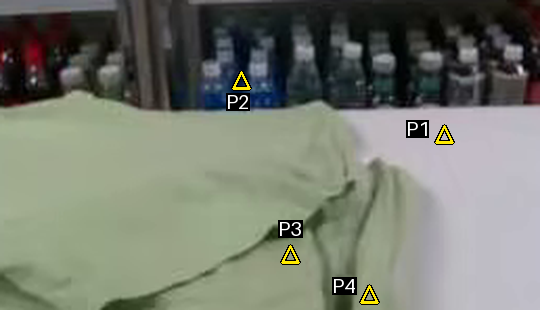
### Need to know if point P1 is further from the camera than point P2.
No.

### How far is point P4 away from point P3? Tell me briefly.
I'd say 5.6cm.

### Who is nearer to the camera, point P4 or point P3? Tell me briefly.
It's point P4.

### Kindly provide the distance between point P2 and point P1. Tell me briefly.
roughly 82.5cm

